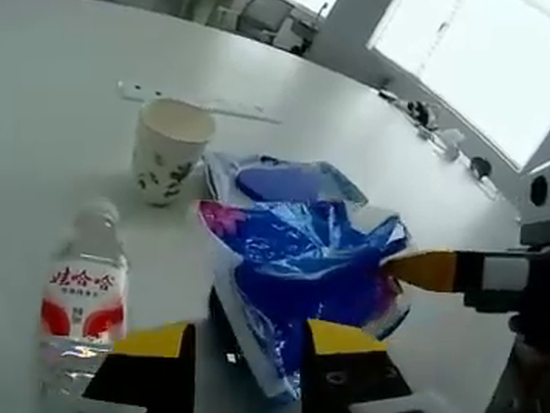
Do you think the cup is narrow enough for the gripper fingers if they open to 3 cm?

Nope

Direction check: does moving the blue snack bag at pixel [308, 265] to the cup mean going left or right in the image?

Left

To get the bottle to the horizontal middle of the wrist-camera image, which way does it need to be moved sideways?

Right

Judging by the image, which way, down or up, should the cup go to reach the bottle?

Down

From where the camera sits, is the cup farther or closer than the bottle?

Farther

